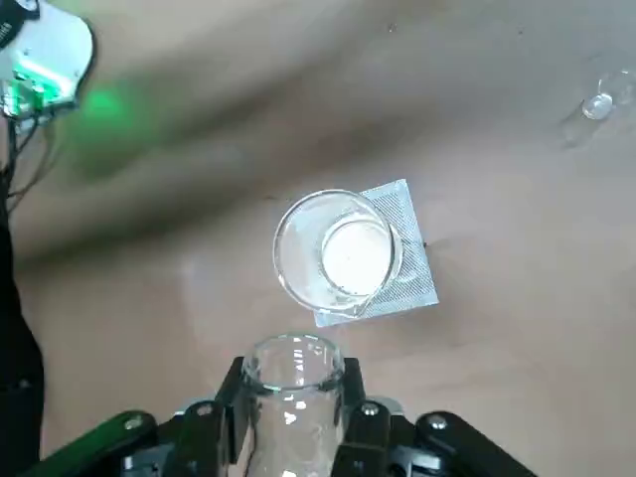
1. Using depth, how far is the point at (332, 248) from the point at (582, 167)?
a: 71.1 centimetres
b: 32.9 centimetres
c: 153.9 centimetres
b
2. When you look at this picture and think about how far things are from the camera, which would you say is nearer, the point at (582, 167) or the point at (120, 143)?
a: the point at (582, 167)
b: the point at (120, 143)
a
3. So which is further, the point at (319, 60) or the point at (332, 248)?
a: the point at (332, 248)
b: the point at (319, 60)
b
